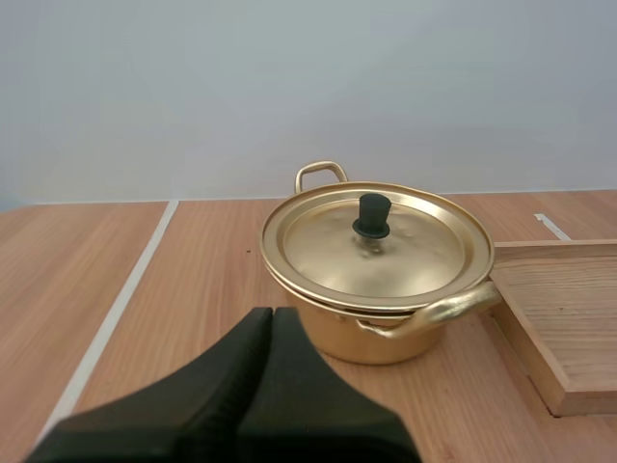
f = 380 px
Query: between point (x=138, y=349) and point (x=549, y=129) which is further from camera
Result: point (x=549, y=129)
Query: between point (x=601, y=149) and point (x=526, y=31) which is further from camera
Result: point (x=601, y=149)
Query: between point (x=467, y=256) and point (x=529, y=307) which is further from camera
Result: point (x=529, y=307)
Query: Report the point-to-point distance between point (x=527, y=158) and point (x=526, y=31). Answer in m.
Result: 0.152
